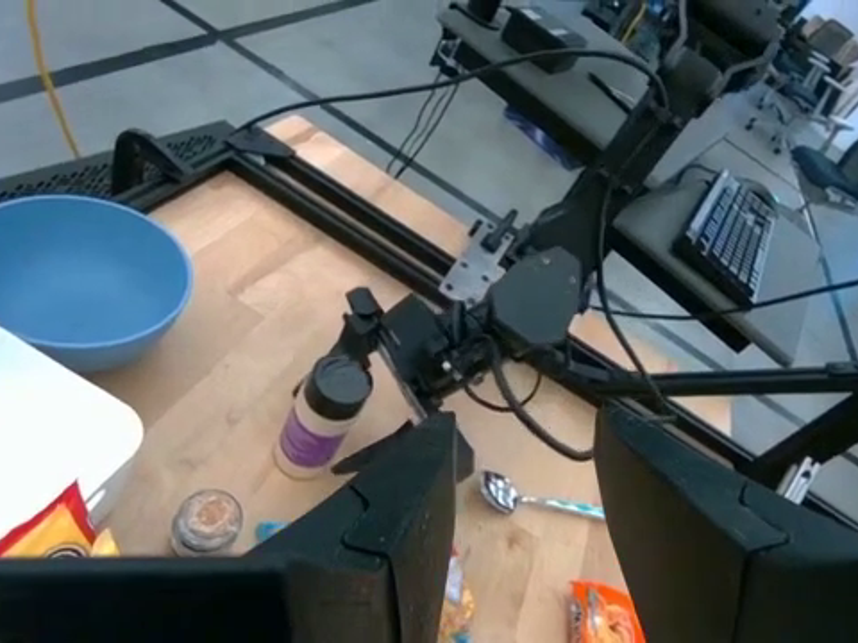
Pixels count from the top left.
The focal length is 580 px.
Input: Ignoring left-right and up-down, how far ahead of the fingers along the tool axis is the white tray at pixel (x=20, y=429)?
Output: About 24.2 centimetres along the axis.
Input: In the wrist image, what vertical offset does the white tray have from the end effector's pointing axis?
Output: Approximately 14.1 centimetres down.
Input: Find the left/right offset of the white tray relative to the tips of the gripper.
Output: Looks like 31.2 centimetres left.
